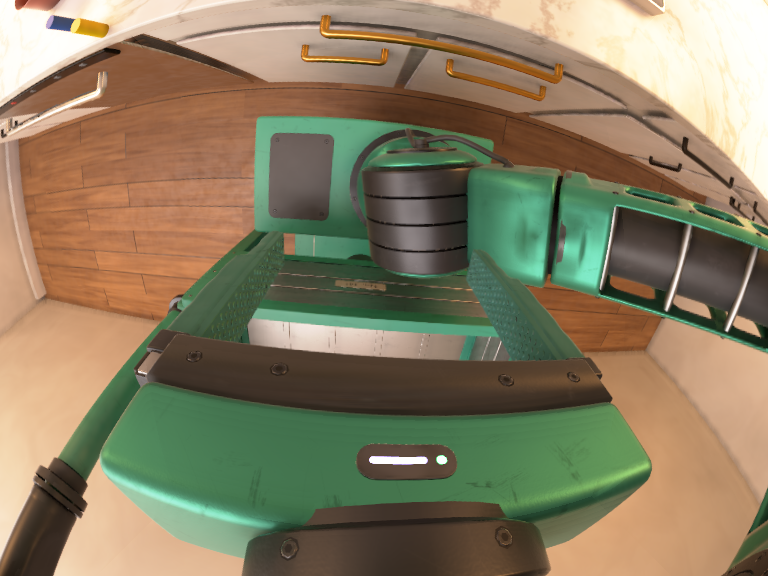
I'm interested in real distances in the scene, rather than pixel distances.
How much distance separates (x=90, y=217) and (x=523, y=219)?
207.4 cm

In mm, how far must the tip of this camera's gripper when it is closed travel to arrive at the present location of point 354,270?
256

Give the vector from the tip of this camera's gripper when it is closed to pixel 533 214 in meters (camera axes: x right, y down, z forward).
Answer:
(0.117, -0.034, 0.004)

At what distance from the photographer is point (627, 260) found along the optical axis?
18.4 cm

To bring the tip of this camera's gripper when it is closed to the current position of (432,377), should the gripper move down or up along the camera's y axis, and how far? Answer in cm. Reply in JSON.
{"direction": "down", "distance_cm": 4.4}

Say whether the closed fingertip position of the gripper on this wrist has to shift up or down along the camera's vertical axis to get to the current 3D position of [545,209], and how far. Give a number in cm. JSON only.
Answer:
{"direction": "up", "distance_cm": 3.7}

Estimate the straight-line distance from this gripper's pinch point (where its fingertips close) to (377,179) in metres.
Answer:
0.09

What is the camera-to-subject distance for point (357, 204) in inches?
18.08

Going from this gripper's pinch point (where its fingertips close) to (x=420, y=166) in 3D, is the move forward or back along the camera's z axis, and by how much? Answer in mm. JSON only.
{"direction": "forward", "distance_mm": 60}

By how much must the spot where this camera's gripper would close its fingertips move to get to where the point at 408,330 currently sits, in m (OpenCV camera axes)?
(0.032, 0.071, 0.145)

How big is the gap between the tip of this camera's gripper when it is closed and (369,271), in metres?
0.26

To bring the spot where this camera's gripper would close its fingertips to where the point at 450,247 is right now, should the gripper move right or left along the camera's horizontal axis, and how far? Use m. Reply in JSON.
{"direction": "right", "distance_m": 0.064}

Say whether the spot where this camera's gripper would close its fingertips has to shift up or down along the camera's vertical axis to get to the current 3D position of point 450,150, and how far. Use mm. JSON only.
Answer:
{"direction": "up", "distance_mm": 107}

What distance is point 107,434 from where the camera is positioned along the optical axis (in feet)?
0.56

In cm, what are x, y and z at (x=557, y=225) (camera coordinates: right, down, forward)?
(13.1, -4.7, 20.5)

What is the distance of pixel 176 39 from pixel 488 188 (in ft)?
2.24

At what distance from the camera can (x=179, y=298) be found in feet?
1.11

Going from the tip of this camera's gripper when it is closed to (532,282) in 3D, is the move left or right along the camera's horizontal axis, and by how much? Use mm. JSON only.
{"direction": "right", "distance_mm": 128}

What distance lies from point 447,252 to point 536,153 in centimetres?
122.3

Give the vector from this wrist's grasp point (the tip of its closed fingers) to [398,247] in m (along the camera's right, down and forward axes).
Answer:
(0.017, -0.015, 0.074)
